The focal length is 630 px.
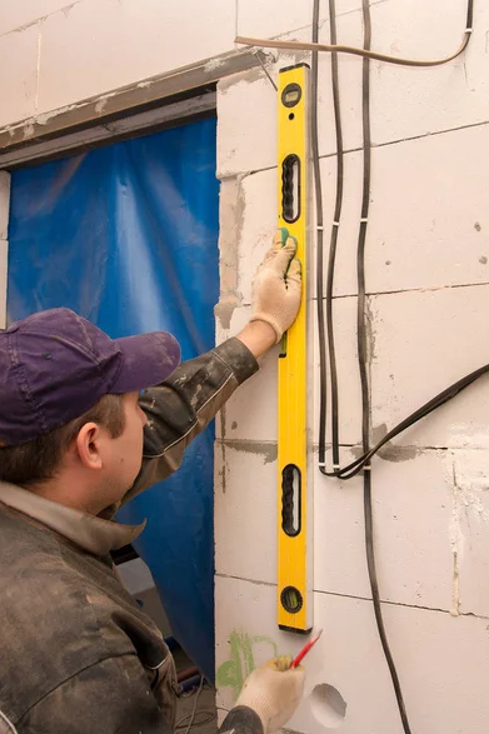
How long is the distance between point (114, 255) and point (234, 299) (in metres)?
0.54

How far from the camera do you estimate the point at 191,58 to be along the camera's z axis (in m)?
1.61

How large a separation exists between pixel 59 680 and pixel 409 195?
1.06m

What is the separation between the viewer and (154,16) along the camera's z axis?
1.69 m

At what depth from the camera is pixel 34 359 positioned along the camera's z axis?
0.96m

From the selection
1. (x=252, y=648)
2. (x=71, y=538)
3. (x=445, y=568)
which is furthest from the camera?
(x=252, y=648)

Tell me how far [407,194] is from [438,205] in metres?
0.07

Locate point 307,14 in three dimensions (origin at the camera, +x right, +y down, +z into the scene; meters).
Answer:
(0.14, -0.80, 1.42)

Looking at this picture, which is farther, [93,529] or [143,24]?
[143,24]

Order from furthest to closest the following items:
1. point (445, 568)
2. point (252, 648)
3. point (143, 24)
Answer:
point (143, 24) > point (252, 648) > point (445, 568)

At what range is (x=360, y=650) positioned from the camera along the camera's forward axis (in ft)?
4.30

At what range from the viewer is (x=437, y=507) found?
124cm

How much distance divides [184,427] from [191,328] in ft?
1.44

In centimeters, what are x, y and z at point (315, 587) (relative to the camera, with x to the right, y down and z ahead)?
(16, 48, 138)

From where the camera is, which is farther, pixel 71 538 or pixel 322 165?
pixel 322 165

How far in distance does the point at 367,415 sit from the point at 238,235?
21.4 inches

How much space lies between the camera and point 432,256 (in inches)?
49.6

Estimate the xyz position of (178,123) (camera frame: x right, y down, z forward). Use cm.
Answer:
(-19, -70, 182)

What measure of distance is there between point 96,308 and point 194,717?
1.32 meters

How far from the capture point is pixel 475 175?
47.8 inches

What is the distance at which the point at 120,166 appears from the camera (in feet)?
6.32

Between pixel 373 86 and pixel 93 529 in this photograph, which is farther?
pixel 373 86

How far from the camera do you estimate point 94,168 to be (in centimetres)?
200
